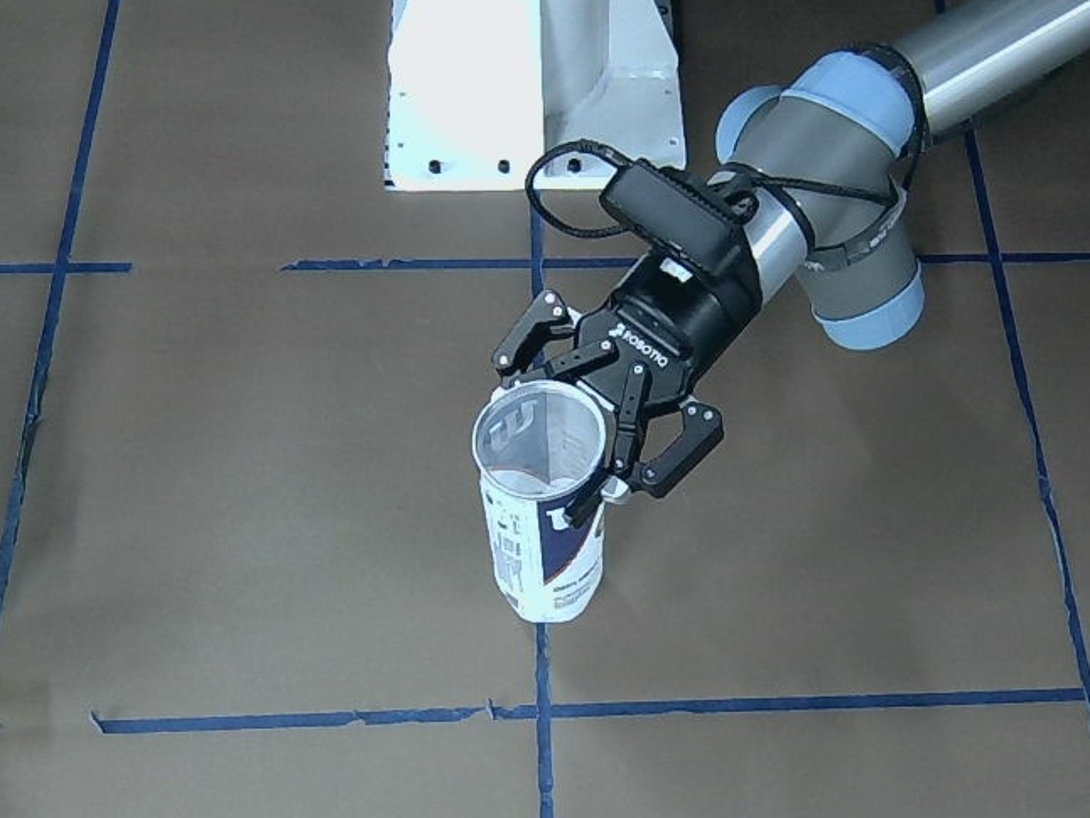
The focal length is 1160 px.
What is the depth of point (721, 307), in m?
0.678
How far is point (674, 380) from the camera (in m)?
0.683
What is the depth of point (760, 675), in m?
0.852
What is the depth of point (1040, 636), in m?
0.878
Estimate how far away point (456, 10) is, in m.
0.996
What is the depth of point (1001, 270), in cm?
101.4
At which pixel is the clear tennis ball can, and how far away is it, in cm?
(539, 442), 73.9 cm
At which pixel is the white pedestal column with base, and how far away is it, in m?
(498, 64), 1.004 m
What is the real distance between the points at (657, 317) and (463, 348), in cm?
32.8
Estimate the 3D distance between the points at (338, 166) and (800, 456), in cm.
48.3
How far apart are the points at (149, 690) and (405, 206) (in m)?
0.469
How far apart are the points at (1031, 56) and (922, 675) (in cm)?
44.8
